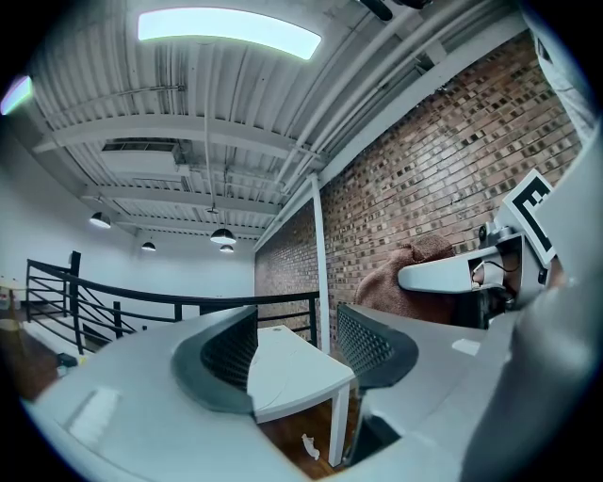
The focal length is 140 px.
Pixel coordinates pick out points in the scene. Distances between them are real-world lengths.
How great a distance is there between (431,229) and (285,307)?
9.209ft

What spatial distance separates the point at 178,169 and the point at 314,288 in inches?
103.30

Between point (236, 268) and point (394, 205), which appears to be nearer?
point (394, 205)

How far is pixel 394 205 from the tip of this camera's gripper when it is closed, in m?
1.191

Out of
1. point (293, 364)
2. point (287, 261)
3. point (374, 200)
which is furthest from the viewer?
point (287, 261)

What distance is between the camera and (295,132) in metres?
1.676

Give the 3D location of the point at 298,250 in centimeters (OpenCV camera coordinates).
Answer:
(-4.7, 22.5, 248.3)

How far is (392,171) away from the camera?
1005 millimetres

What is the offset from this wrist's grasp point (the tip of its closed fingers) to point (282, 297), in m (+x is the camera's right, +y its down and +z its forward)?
(-0.209, 0.593, 1.347)

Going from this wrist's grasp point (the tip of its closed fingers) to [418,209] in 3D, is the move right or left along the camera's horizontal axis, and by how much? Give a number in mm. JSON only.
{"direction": "right", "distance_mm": 817}

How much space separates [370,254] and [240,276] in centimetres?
552.5

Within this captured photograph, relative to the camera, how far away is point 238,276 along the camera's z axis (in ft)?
17.986

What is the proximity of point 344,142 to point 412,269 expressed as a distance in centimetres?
224.4

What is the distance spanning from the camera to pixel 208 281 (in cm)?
488.8

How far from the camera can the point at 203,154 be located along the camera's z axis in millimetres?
1797

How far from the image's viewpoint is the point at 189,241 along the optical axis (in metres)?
4.901

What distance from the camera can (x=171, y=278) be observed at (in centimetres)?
426.5

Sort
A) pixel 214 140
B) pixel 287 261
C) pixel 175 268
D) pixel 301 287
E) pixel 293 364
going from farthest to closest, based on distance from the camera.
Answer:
pixel 175 268 → pixel 287 261 → pixel 301 287 → pixel 214 140 → pixel 293 364

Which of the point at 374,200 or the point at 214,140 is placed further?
the point at 214,140

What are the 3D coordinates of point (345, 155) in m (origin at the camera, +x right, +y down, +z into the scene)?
(0.535, -0.994, 1.538)

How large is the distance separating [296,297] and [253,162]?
2141mm

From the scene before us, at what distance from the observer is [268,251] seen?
4444 millimetres

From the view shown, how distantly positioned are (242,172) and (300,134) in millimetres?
1074

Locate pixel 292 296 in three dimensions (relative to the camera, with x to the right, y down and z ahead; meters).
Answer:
(-0.092, 0.646, 1.513)

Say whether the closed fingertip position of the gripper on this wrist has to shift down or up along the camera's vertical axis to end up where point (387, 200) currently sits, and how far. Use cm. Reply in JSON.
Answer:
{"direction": "up", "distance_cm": 36.0}

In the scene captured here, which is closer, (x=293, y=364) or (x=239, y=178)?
(x=293, y=364)

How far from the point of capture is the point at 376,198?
115.5 centimetres
